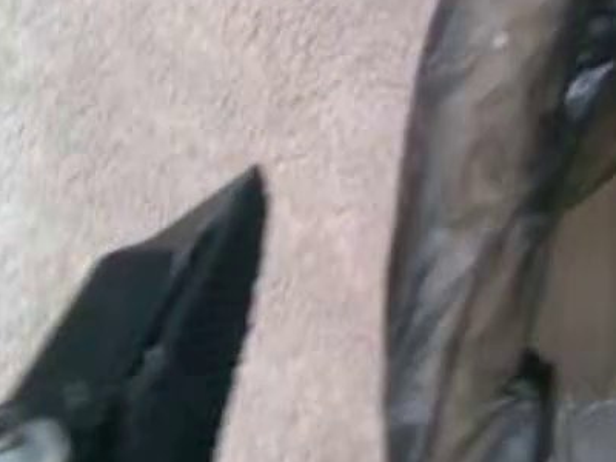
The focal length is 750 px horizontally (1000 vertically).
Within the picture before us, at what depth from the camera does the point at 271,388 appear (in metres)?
0.34

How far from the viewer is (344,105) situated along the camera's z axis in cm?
35.5

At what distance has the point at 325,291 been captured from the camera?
340 mm

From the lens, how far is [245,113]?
35.7 cm

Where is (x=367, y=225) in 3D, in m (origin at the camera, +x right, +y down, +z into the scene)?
(0.028, -0.002, 0.344)

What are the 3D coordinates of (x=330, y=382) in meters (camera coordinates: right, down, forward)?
(0.011, 0.050, 0.336)

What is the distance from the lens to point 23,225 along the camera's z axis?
0.35m

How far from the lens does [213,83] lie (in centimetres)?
36.0

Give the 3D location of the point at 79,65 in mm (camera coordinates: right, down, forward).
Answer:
(-101, -57, 364)

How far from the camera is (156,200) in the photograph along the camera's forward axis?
35.2 centimetres

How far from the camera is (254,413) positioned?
338 mm

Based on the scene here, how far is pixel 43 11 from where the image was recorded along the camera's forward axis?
0.37 meters
